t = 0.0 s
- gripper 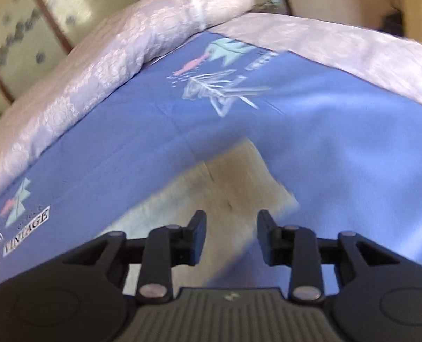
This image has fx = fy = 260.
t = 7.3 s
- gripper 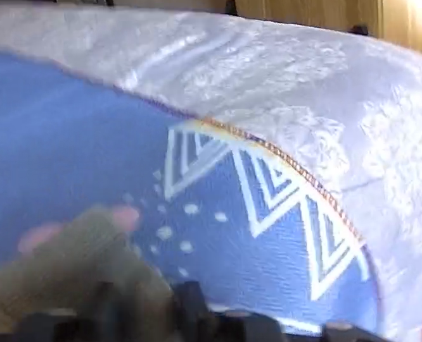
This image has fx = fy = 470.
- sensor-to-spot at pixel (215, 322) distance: 99 mm
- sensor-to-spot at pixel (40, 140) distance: 293 mm
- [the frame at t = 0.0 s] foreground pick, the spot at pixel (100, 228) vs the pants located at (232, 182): the pants located at (232, 182)
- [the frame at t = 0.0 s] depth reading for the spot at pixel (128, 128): 396 mm
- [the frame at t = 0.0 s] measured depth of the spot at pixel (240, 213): 189 mm
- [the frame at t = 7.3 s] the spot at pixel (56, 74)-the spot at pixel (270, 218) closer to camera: the spot at pixel (270, 218)
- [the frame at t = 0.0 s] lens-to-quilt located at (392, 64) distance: 208 mm
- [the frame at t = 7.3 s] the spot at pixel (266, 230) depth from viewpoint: 189 mm
